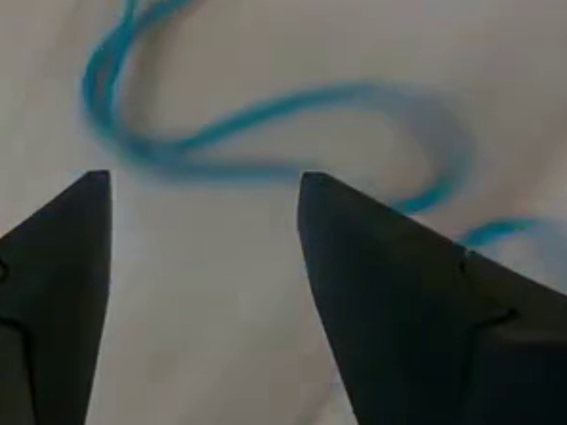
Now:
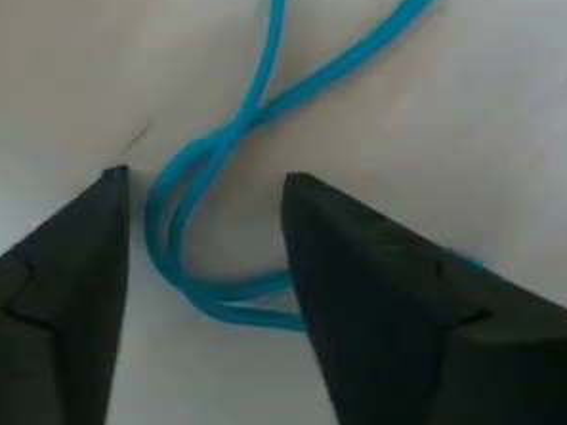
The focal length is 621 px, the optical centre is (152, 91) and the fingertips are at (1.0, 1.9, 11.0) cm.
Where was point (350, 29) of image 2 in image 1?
out of view
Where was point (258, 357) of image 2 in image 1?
[211, 207]
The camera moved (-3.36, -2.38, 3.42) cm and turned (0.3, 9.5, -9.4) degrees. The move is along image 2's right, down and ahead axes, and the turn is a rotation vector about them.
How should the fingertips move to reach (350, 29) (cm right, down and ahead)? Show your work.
Same point in image 1: out of view, so can't triangulate
Depth: about 9.1 cm
Right of the camera = (x - centre x) * depth / focal length = (350 - 152) * 9.1 / 621 = 2.9 cm
Down from the camera = (y - centre y) * depth / focal length = (29 - 91) * 9.1 / 621 = -0.9 cm
Offset = (right, down, depth) - fingertips = (2.9, -0.9, 9.1) - (1.0, 1.9, 11.0) = (1.9, -2.8, -1.9) cm
Between the fingers? no
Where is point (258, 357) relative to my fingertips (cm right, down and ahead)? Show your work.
Same point in image 1: (211, 207)
Lens distortion: small
With the camera's turn undone = (211, 207) rotated by (-0.3, -9.5, 9.4) degrees = (88, 210)
Shift in x = 88 - 258 = -170 px
Pixels from centre = 88 - 152 = -64 px
Depth = (focal length * move right - pixels from centre * move ahead) / shift = (621 * (-3.36) - (-64) * 3.42) / (-170) = (-2086.56 - (-218.88)) / (-170) = -1867.68 / (-170) = 11.0 cm
Right of the camera = (x - centre x) * depth / focal length = (258 - 152) * 11.0 / 621 = 1.9 cm
Down from the camera = (y - centre y) * depth / focal length = (357 - 91) * 11.0 / 621 = 4.7 cm
Offset = (right, down, depth) - fingertips = (1.9, 4.7, 11.0) - (1.0, 1.9, 11.0) = (0.9, 2.8, 0.0) cm
Between the fingers? no
